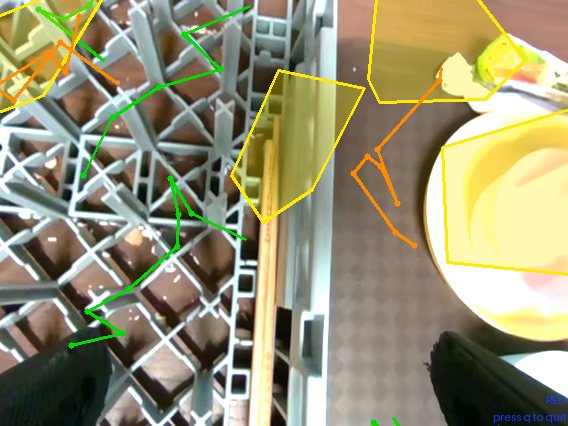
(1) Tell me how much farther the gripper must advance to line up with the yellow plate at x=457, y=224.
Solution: ~8 inches
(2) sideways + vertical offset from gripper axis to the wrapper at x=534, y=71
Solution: right by 9 inches, up by 2 inches
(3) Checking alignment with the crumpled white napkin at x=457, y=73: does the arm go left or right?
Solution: right
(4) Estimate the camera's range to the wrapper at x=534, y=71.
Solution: ~13 inches
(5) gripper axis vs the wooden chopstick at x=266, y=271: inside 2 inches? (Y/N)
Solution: N
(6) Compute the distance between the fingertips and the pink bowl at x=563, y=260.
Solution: ~12 inches
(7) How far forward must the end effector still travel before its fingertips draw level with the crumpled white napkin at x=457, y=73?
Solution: ~11 inches
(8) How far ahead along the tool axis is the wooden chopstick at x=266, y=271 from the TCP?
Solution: ~6 inches
